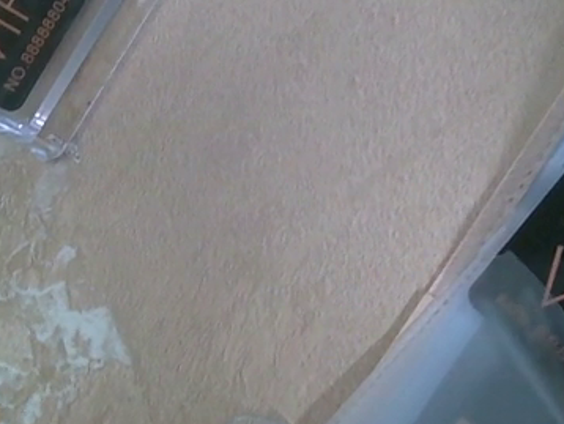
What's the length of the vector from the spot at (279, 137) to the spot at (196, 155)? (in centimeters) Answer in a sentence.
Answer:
distance from the spot at (279, 137) to the spot at (196, 155) is roughly 1.9 centimetres
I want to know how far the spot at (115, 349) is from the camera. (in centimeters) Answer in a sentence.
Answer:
The camera sees the spot at (115, 349) at a depth of 13.2 centimetres.
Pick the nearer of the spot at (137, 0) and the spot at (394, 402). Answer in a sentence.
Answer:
Of the spot at (137, 0) and the spot at (394, 402), the shallower in depth is the spot at (394, 402).
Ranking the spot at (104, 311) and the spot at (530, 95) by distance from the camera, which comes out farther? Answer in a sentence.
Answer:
Between the spot at (104, 311) and the spot at (530, 95), the greater distance from the camera belongs to the spot at (104, 311).
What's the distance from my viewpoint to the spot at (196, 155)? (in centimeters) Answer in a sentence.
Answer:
Seen from the camera, the spot at (196, 155) lies at a depth of 13.2 centimetres.
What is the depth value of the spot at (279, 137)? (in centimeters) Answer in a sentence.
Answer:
From where the picture was taken, the spot at (279, 137) is about 12.7 centimetres away.
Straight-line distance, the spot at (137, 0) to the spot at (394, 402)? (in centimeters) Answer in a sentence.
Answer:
The Euclidean distance from the spot at (137, 0) to the spot at (394, 402) measures 10.3 centimetres.
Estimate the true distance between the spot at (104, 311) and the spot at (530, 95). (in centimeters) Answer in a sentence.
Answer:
A string stretched from the spot at (104, 311) to the spot at (530, 95) would measure 9.7 centimetres.
